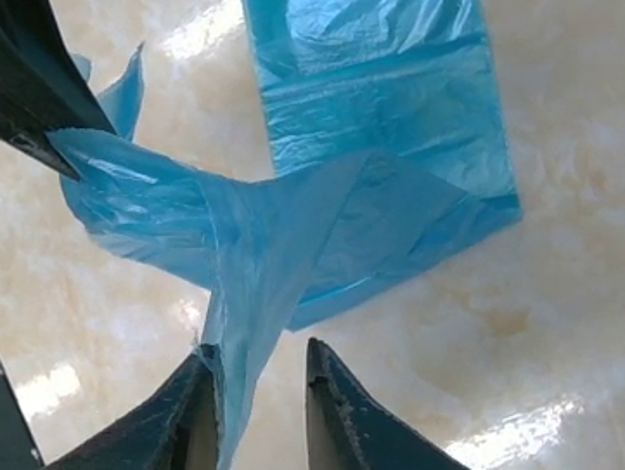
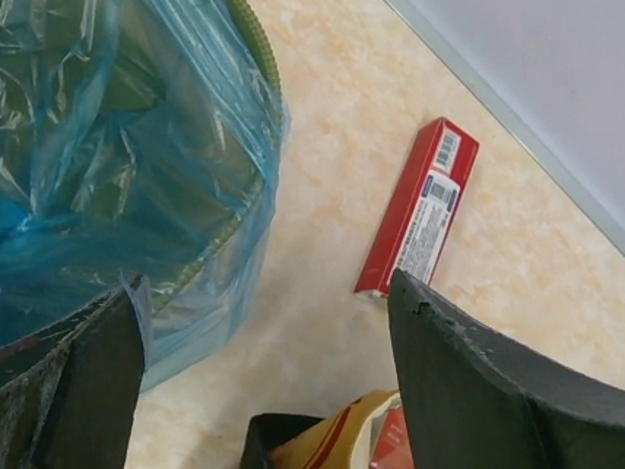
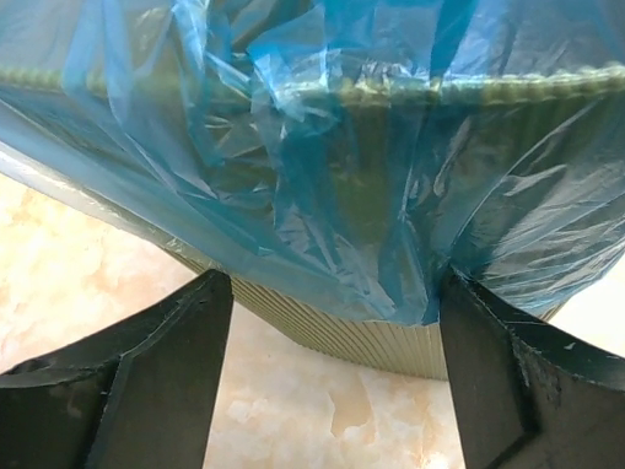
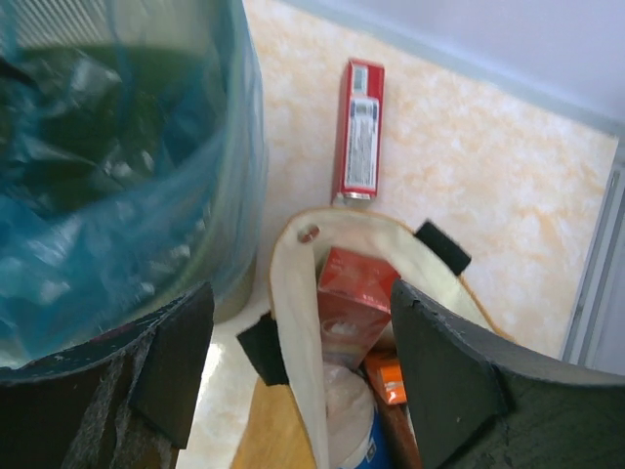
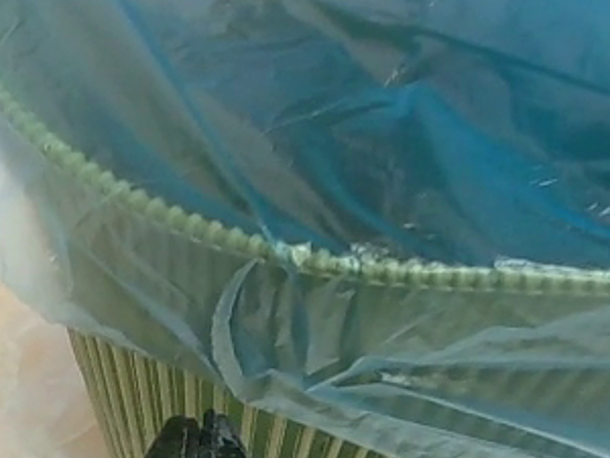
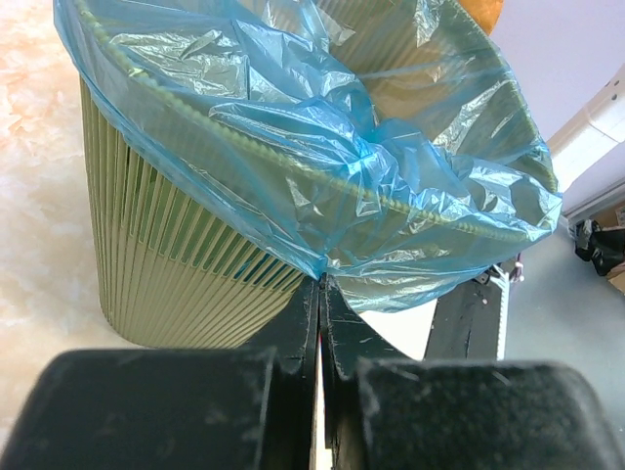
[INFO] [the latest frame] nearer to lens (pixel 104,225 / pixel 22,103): pixel 104,225
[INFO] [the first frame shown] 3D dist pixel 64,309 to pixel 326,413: 32.0 centimeters
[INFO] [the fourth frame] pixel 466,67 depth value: 54.2 centimeters
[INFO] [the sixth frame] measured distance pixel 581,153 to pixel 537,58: 31.0 centimeters
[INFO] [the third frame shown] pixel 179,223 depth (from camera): 11.7 centimeters
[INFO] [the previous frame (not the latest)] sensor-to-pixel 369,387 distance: 12.8 centimeters
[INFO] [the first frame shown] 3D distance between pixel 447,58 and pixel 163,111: 15.2 centimeters
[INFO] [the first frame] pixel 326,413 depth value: 10.5 centimeters
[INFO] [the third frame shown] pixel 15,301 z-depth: 44.3 centimeters
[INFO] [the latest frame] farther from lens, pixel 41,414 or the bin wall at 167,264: the bin wall at 167,264
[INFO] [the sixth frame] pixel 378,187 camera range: 12.9 centimeters
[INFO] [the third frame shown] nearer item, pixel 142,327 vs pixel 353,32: pixel 353,32
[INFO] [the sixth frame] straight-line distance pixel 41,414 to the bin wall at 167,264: 19.3 centimeters
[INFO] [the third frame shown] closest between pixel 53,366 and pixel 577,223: pixel 53,366
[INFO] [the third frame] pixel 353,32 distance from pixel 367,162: 2.2 centimeters
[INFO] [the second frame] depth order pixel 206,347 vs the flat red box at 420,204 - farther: the flat red box at 420,204
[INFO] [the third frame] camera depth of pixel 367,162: 8.3 centimeters
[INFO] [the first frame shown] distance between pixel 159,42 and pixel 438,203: 17.5 centimeters
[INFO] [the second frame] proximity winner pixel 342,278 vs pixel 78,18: pixel 78,18
